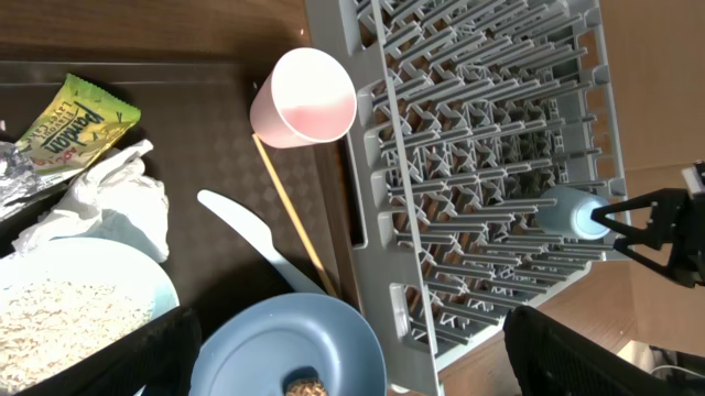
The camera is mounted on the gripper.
Which way the pink cup moves to reach the brown tray at (192, 98), left or right in the image: left.
Gripper direction (vertical, image) to get closer to the brown tray at (192, 98): up.
